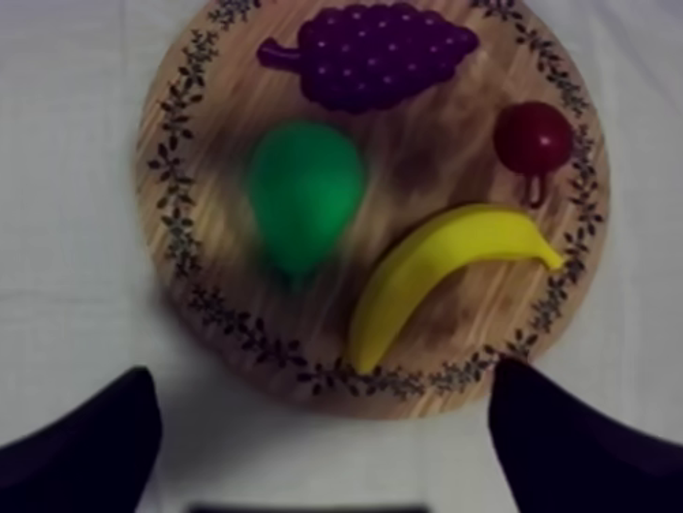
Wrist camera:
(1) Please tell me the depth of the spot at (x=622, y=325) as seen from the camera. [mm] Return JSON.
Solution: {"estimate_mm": 340}
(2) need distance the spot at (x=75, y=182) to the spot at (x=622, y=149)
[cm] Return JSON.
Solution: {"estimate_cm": 36.5}
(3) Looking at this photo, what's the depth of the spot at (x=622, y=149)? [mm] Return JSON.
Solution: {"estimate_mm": 338}
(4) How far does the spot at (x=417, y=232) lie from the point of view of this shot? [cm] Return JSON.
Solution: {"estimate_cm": 29.3}
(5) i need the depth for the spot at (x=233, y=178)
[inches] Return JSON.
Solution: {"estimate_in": 11.6}
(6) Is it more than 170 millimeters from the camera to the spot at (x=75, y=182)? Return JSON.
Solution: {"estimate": true}
